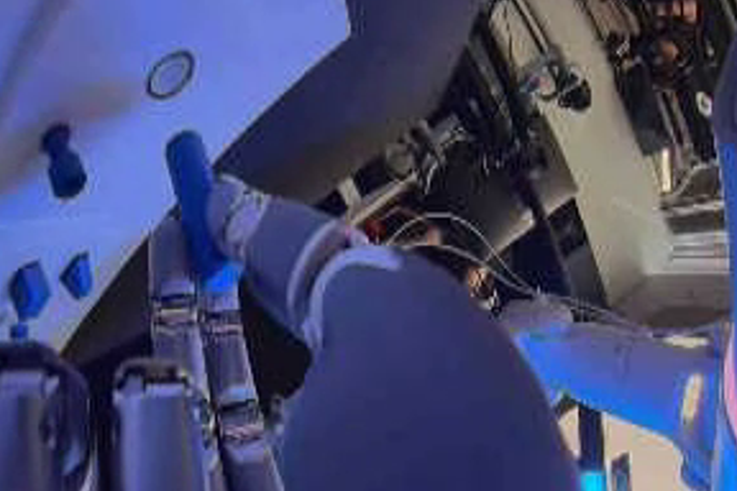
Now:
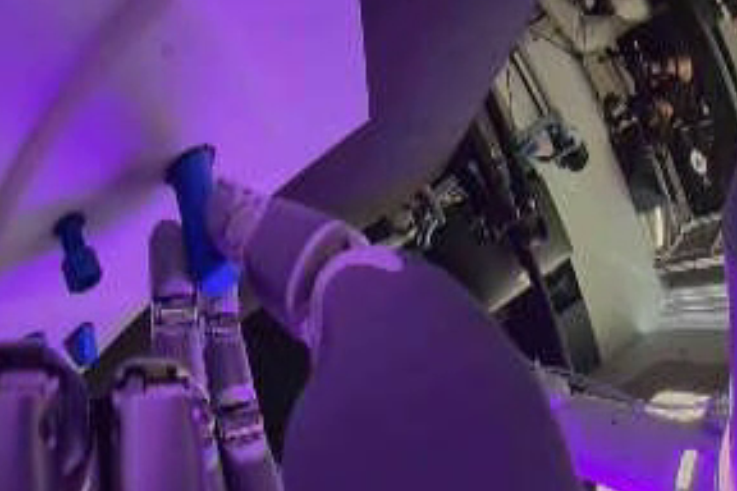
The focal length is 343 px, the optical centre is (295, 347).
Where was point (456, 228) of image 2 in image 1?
[458, 173]
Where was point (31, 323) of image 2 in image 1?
[27, 250]
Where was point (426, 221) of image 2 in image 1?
[426, 163]
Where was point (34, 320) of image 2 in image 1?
[29, 246]
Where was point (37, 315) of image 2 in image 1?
[32, 240]
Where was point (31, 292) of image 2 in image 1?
[25, 213]
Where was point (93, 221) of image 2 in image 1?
[78, 129]
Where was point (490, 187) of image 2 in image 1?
[490, 125]
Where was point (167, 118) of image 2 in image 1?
[146, 28]
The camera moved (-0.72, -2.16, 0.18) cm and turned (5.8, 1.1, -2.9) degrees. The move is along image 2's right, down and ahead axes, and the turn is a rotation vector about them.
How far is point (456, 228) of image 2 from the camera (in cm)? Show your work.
In image 1: (458, 173)
Lens distortion: too large to triangulate
Estimated depth ≈ 129.6 cm
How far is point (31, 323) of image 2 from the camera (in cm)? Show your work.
In image 1: (27, 250)
Lens distortion: too large to triangulate
Estimated depth ≈ 14.4 cm
